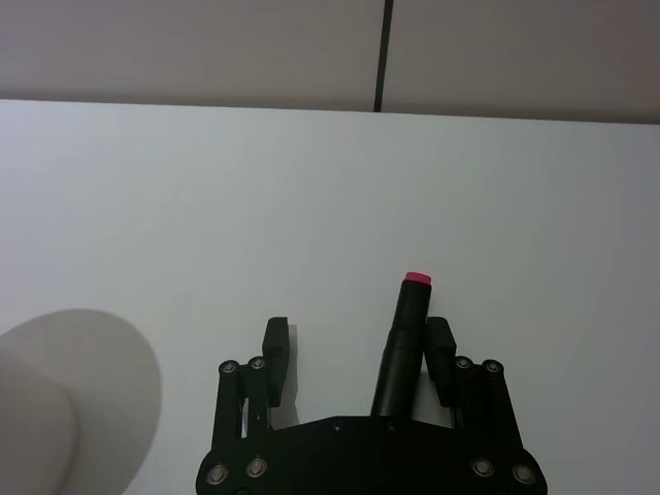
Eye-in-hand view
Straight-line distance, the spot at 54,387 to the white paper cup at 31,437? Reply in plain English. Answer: The distance is about 2.5 cm.
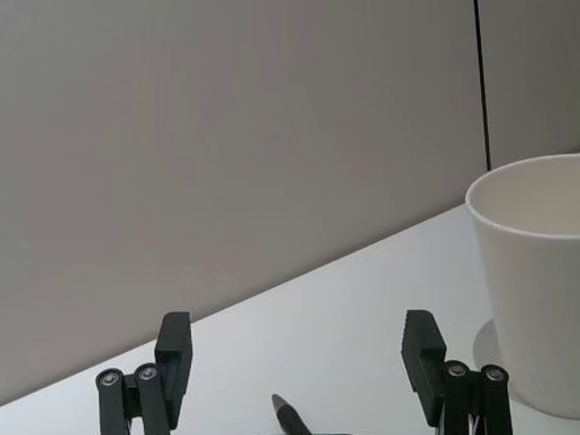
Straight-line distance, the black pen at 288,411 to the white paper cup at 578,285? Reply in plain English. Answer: The distance is about 17.2 cm.
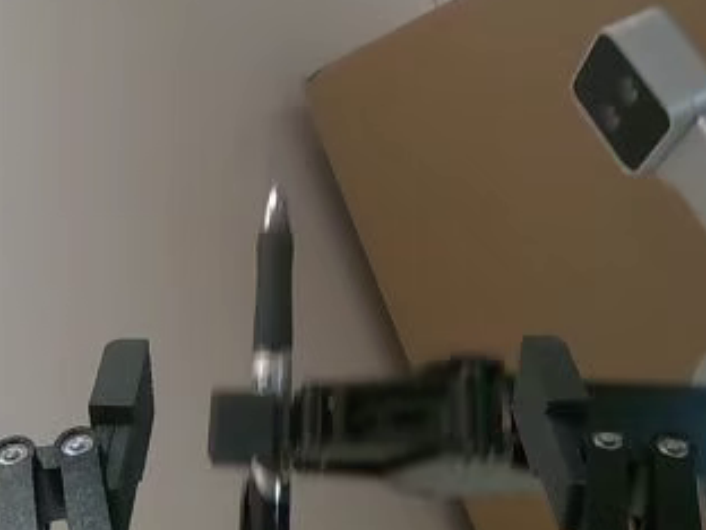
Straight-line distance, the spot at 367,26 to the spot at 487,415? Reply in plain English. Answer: The distance is about 92.3 cm.
